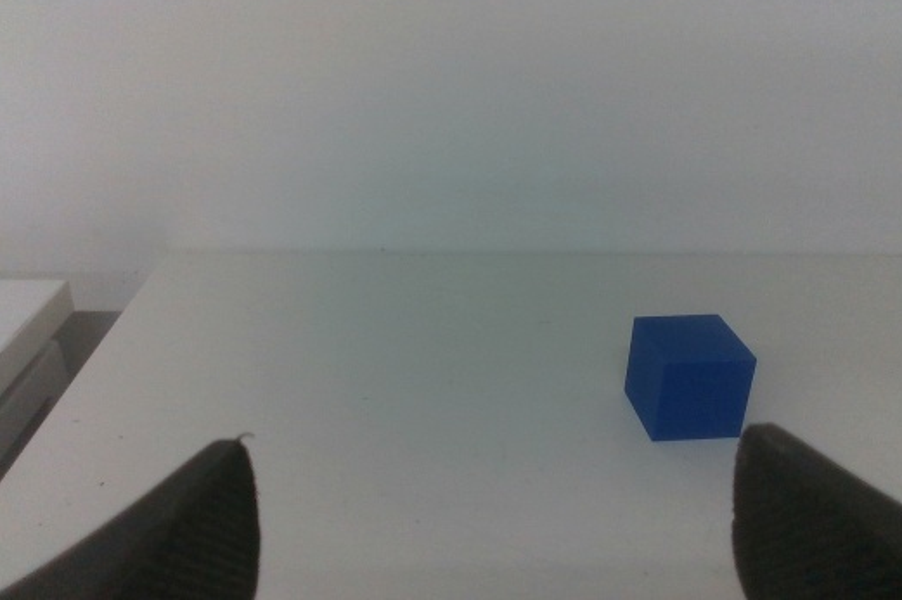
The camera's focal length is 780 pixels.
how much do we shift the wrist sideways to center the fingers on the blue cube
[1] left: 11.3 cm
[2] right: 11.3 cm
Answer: [2] right: 11.3 cm
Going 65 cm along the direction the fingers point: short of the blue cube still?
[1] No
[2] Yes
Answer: [1] No
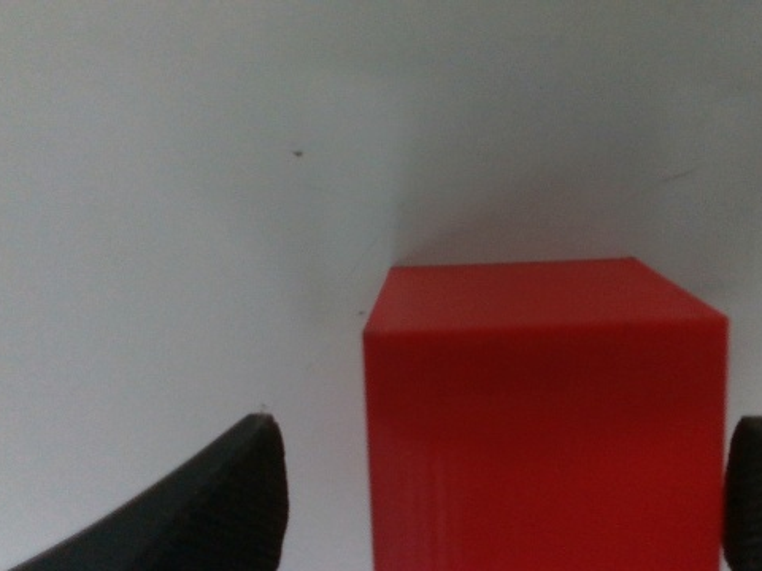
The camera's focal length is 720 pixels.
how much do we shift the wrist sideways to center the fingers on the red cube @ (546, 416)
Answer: right: 0.5 cm
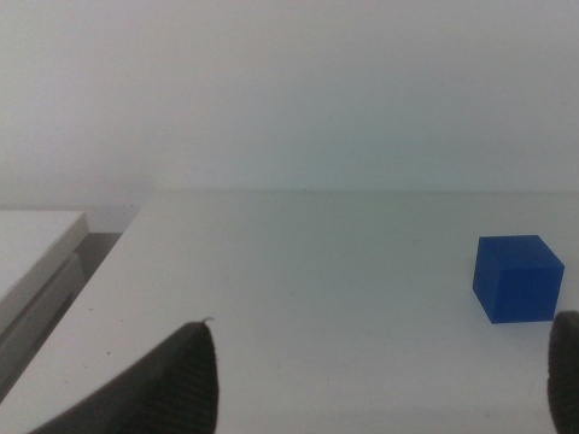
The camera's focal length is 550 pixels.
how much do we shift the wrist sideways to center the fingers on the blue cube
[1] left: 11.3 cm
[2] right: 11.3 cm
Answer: [2] right: 11.3 cm
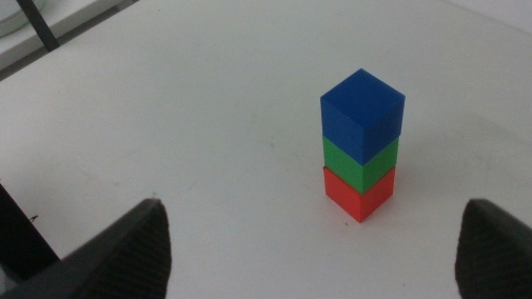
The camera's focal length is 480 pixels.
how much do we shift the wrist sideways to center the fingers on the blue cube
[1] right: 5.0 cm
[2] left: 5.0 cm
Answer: [1] right: 5.0 cm
